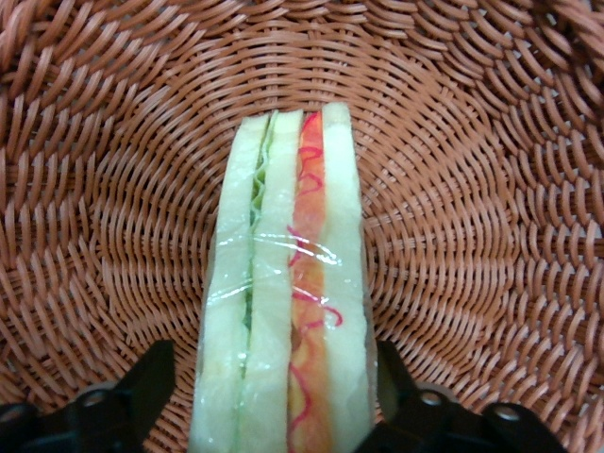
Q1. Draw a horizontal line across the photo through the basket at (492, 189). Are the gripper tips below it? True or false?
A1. True

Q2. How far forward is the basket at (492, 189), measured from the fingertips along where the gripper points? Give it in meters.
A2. 0.021 meters

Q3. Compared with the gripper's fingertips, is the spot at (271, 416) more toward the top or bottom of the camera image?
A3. Bottom

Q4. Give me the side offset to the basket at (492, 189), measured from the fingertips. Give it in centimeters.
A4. 10.1 centimeters to the right

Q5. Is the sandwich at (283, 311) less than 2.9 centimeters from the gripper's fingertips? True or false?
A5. False

